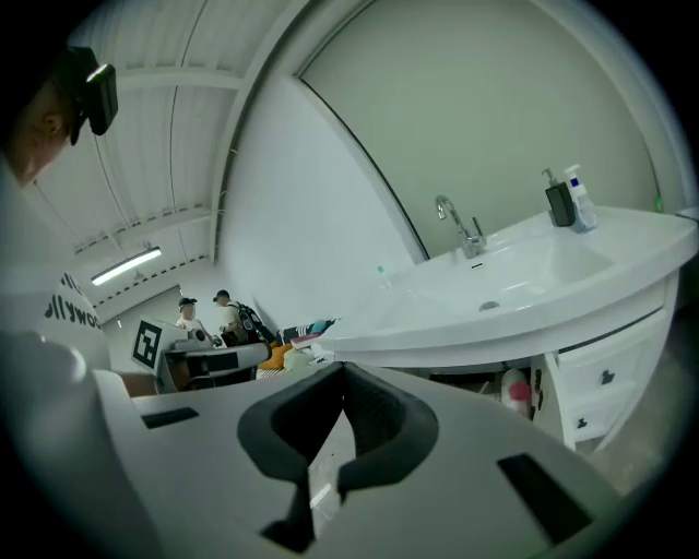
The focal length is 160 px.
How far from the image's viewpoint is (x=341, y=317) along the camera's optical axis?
124.3 centimetres

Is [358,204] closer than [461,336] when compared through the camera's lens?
No

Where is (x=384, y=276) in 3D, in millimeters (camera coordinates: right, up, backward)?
(181, 18, -775)

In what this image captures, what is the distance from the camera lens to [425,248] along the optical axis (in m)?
0.858

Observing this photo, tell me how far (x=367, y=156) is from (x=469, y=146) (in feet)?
1.794

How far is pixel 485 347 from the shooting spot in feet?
0.826

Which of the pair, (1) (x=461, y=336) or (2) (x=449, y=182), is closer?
(1) (x=461, y=336)

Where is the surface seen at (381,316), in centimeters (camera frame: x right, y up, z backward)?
(11.9, -12.2, -55.2)

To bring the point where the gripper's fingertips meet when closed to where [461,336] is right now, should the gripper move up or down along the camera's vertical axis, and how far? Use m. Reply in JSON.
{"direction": "down", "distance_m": 0.048}

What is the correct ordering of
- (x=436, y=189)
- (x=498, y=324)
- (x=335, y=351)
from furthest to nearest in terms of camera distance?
(x=436, y=189), (x=335, y=351), (x=498, y=324)

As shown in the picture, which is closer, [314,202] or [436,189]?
[436,189]

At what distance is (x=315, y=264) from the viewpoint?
1.208 metres

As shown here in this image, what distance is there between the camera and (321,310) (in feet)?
4.488

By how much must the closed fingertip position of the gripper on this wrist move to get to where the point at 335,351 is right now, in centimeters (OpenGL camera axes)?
(-3.0, -17.9, -41.0)

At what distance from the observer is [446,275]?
0.611 meters

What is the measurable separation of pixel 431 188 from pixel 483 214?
0.937ft

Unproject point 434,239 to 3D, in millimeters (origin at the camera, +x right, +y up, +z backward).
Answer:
(470, 222, -816)

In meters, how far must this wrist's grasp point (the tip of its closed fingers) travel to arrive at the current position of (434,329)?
0.247

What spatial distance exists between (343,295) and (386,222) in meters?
0.582

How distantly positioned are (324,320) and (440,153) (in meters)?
1.395

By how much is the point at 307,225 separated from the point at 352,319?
2.617 ft

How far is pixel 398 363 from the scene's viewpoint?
1.353 feet

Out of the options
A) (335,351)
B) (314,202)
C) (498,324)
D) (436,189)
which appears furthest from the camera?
(314,202)

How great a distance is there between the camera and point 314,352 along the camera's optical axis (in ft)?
3.478

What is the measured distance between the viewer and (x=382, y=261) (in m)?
0.873

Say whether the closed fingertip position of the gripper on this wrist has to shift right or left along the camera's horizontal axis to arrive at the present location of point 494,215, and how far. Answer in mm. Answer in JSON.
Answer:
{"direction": "right", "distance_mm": 701}

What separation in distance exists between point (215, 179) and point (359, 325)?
269.4 cm
